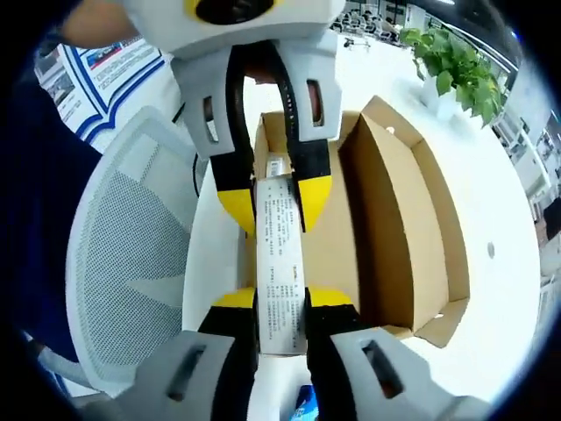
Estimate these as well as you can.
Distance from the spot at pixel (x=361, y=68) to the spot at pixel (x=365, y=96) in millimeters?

271

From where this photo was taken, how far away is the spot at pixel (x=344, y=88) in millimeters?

432

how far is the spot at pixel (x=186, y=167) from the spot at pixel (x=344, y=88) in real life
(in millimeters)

470

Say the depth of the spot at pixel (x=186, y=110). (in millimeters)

81

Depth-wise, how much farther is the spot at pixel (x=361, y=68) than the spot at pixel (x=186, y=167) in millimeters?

206

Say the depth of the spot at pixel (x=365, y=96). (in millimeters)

406

